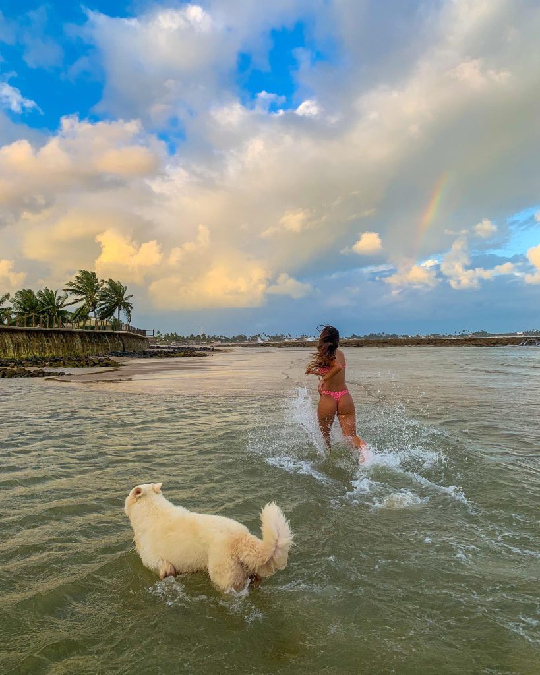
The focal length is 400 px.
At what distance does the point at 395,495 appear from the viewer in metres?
5.57

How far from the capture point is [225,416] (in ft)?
38.3

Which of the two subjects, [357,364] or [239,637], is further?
[357,364]

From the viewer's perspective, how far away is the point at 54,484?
20.1 feet

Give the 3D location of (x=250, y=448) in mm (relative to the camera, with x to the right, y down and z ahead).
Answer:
(-393, 2282, 8195)

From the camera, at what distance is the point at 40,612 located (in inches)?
128

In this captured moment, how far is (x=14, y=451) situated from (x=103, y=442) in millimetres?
1649

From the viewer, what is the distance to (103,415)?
1193 centimetres

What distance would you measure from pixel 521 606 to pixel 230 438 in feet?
21.4

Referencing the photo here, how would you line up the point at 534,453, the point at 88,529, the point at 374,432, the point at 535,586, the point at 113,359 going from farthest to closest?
the point at 113,359
the point at 374,432
the point at 534,453
the point at 88,529
the point at 535,586

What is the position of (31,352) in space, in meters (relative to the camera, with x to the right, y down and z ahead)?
(-26.61, 1.66, 44.59)

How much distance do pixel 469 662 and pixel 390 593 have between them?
0.78 metres

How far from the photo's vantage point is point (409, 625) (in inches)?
119

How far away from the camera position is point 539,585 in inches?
138

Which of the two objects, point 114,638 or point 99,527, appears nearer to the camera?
point 114,638

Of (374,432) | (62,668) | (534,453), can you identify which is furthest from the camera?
(374,432)

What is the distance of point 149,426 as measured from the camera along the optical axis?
1030 centimetres

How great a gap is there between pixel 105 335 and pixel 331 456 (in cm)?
6491

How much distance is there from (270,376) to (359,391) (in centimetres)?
1033

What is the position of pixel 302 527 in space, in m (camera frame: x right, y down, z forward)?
(0.38, 2.24, 4.69)

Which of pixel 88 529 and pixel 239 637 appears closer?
pixel 239 637

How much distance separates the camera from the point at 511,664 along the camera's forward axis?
2.66 metres

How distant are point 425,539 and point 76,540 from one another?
12.6 feet
